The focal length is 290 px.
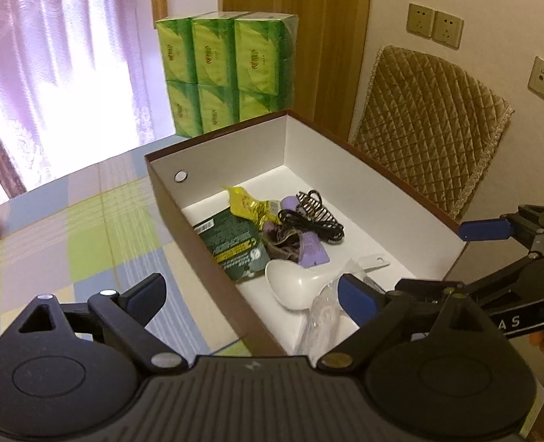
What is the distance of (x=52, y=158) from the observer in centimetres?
97.1

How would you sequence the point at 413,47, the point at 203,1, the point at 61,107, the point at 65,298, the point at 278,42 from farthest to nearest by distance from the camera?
the point at 61,107
the point at 413,47
the point at 203,1
the point at 278,42
the point at 65,298

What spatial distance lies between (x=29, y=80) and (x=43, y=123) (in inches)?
8.04

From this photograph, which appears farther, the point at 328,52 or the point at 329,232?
the point at 328,52

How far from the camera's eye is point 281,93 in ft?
1.41

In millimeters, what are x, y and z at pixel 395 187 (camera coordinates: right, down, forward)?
(152, -39, 333)

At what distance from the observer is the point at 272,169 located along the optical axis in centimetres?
48.5

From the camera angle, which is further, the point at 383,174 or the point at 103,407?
the point at 383,174

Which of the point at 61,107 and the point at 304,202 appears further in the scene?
the point at 61,107

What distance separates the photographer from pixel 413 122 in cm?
65.9

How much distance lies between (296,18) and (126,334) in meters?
0.48

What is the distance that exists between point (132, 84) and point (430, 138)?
1161mm

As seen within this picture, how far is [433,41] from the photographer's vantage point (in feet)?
1.79

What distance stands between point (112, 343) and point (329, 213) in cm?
36.3

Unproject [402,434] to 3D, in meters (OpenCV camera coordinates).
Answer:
(0.025, 0.039, 0.038)

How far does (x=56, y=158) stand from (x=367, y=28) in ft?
4.20

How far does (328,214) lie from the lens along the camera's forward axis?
1.322ft

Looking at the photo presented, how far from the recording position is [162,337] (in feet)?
0.93

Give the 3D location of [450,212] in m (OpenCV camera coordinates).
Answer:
(0.468, -0.016, 0.657)

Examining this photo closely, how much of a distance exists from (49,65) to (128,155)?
2.352 feet

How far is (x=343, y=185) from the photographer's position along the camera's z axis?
15.89 inches

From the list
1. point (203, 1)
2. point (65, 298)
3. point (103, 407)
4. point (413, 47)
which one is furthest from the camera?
point (413, 47)

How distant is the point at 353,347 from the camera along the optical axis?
2.66 inches
